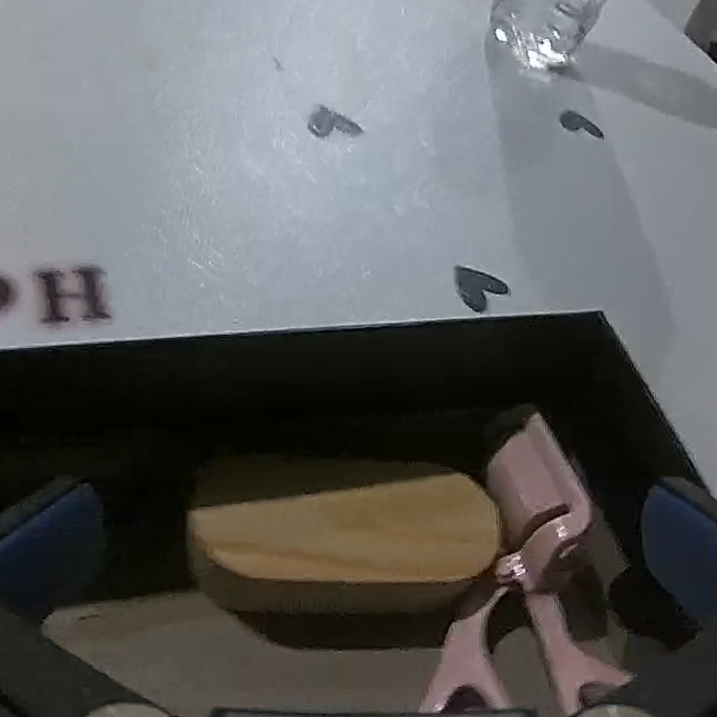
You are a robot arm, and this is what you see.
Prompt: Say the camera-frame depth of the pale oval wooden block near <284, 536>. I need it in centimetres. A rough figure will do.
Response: I'd say 21cm.

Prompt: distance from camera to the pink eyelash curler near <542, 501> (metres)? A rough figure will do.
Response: That's 0.23m.

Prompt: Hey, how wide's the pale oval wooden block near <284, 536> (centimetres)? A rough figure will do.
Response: 4cm or so.

